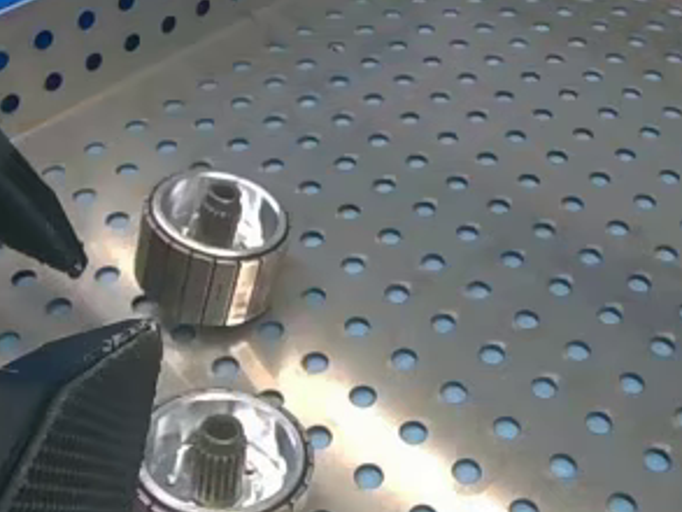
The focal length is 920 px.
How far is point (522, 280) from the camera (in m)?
0.272
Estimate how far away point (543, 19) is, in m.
0.374
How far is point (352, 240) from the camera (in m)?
0.278
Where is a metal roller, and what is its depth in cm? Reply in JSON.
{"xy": [212, 231], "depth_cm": 23.9}
